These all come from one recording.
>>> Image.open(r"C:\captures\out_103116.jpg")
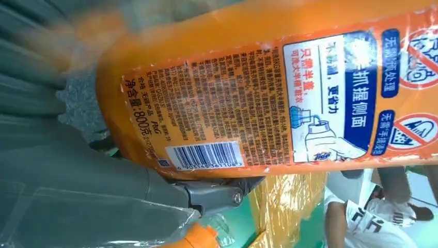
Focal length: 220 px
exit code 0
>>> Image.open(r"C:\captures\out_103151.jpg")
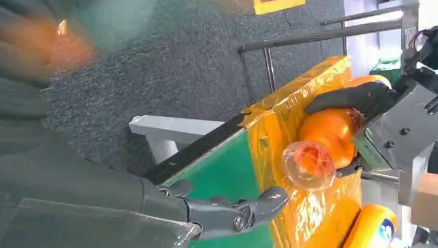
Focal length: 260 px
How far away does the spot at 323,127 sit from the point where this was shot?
13.7 in
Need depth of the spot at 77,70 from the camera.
33.0 in
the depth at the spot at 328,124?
13.7 in
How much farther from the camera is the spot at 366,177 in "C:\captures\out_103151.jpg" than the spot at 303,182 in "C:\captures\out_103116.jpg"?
25.8 in
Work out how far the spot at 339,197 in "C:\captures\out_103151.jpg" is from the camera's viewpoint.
20.4 in
